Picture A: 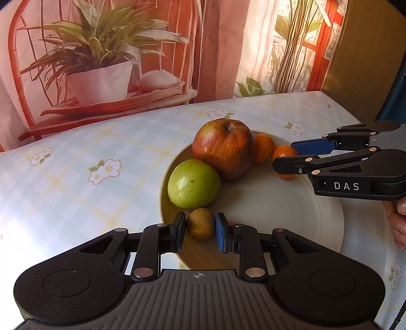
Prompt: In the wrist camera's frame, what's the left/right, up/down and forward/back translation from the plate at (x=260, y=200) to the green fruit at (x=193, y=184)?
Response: left: 7.1 centimeters, up: 2.0 centimeters and back: 3.8 centimeters

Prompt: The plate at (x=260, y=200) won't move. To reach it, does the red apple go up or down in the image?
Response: down

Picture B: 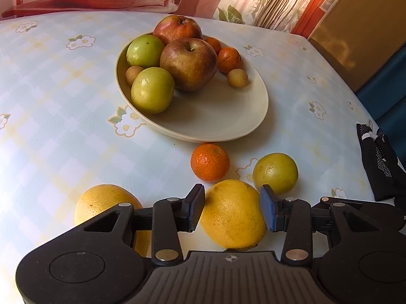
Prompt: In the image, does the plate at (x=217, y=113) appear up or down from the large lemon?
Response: up

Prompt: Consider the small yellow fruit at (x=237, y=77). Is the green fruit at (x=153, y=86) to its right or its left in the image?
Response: left

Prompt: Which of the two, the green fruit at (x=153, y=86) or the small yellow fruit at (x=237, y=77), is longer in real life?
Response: the green fruit

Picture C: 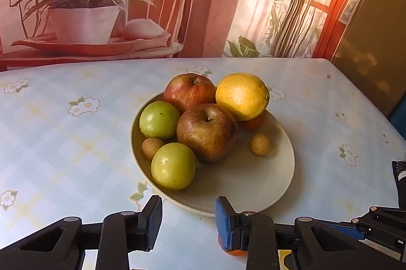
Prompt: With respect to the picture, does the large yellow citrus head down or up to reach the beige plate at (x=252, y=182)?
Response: down

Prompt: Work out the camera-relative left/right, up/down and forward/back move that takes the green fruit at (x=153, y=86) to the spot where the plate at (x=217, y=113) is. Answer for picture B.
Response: right: 5.6 centimeters, down: 1.8 centimeters and forward: 7.3 centimeters

